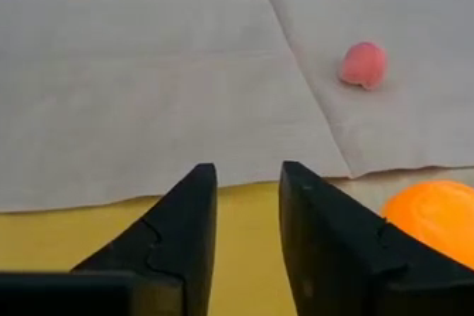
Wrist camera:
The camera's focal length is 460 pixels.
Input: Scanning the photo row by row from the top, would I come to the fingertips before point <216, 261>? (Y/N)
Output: Y
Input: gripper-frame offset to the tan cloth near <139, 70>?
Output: left by 0.057 metres, down by 0.029 metres, forward by 0.201 metres
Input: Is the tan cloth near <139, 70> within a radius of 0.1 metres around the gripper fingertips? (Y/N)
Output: N
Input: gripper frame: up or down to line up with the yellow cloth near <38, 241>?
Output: down
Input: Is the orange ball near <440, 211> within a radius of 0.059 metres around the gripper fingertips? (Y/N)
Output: N
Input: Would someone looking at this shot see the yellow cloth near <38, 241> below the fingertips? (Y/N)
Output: Y
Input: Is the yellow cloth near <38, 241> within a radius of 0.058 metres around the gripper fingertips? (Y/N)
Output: N
